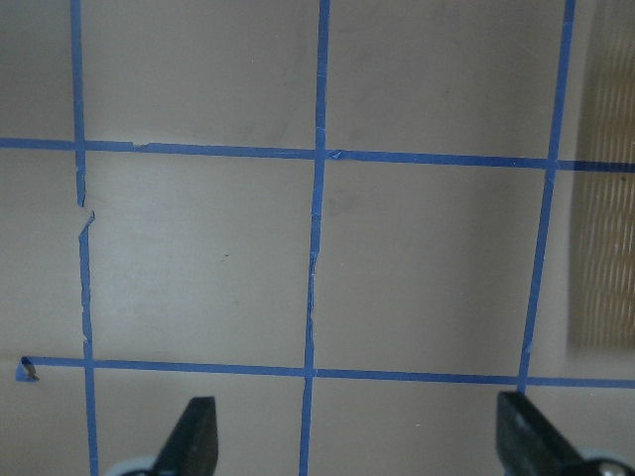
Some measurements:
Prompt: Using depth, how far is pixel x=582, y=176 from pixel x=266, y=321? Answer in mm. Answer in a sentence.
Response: The distance is about 364mm.

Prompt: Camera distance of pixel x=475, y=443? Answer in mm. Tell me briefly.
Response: Maybe 530mm.

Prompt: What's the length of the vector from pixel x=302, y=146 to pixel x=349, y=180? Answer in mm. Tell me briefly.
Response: roughly 60mm

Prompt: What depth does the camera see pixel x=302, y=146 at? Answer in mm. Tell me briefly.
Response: Maybe 469mm.

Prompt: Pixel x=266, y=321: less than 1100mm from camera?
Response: yep

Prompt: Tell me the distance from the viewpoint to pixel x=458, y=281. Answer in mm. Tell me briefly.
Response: About 494mm from the camera.

